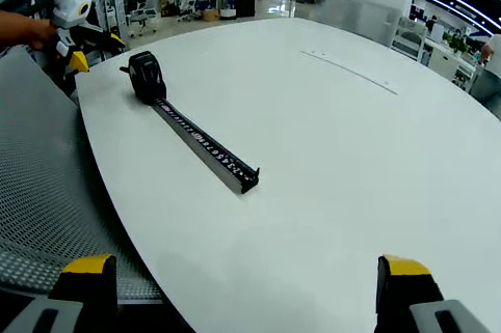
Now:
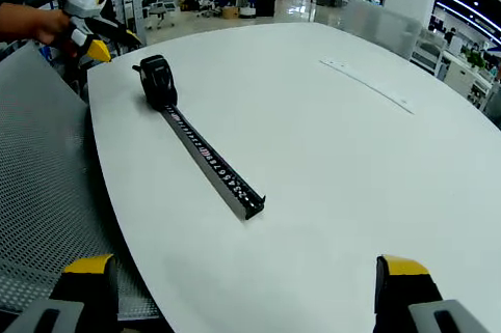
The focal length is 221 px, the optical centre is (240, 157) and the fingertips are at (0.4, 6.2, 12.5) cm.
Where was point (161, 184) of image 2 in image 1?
[156, 169]
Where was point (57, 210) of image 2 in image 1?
[53, 197]
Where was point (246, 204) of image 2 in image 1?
[241, 179]
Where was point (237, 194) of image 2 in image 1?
[231, 170]
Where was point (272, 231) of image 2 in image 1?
[269, 207]
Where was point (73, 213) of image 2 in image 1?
[69, 201]
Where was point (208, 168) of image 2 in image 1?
[201, 150]
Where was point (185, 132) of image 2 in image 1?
[176, 120]
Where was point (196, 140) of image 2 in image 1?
[188, 126]
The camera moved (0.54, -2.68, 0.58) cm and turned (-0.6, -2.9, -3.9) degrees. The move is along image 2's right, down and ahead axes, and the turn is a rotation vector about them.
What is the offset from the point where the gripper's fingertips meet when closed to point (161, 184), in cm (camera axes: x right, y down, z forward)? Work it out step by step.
Same point in image 1: (156, 169)
Lens distortion: small
With the camera's turn undone = (156, 169) rotated by (0.6, 2.9, 3.9) degrees = (168, 161)
Parallax in y = 161 - 184 = -23 px
Pixels from centre = 161 - 157 = 4 px
Depth = (focal length × move down - pixels from centre × move ahead) / parallax = (221 × (-2.68) - 4 × 0.58) / (-23) = (-592.28 - 2.32) / (-23) = -594.6 / (-23) = 25.9 cm
Right of the camera ≈ -9.7 cm
Down from the camera ≈ 3.3 cm
From the fingertips = (right, down, depth) - fingertips = (-9.7, 3.3, 25.9) - (0.4, 6.2, 12.5) = (-10.1, -2.9, 13.4) cm
Would closing now pinch that exact spot? no
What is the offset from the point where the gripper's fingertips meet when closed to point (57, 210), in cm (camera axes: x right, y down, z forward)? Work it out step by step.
Same point in image 1: (53, 197)
Lens distortion: too large to triangulate
Depth ≈ 15.5 cm
Right of the camera ≈ -17.7 cm
Down from the camera ≈ 5.1 cm
From the fingertips = (right, down, depth) - fingertips = (-17.7, 5.1, 15.5) - (0.4, 6.2, 12.5) = (-18.1, -1.1, 3.0) cm
Would closing now pinch that exact spot? no
